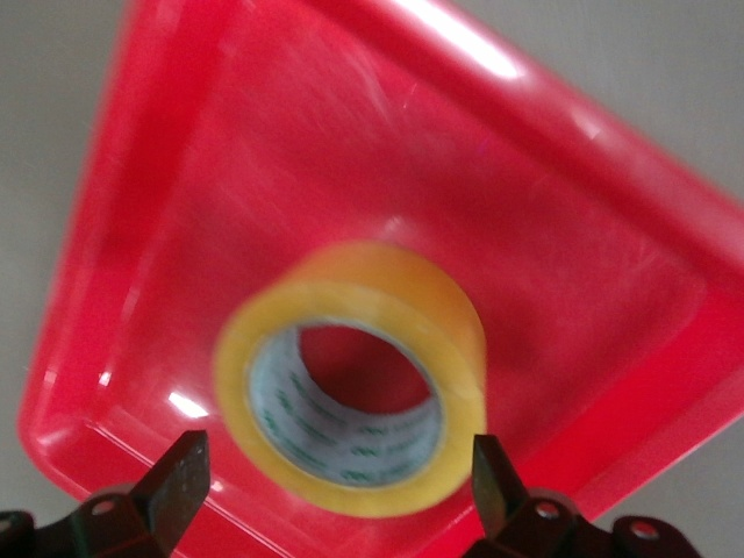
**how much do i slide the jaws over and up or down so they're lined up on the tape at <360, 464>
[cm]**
0.5 cm to the right; 2.7 cm down

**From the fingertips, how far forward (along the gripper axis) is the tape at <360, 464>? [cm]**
3.5 cm

